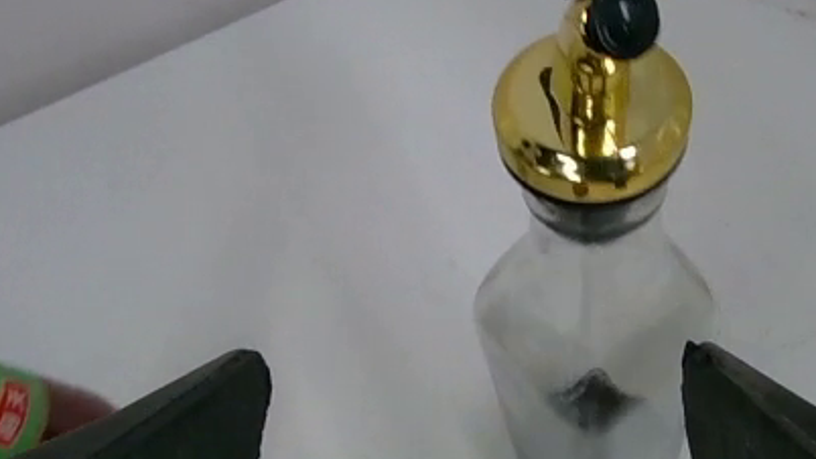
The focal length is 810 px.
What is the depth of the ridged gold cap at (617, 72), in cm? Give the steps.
Actual size ≈ 3.0 cm
Edges: (521, 52), (690, 88)
Apparent size = √((690 - 521)² + (88 - 52)²) = 173 px
Depth = focal length · actual size / apparent size = 810 · 3.0 / 173 = 14.0 cm
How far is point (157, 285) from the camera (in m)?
0.441
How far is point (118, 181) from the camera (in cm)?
47.9
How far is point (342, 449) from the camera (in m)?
0.385
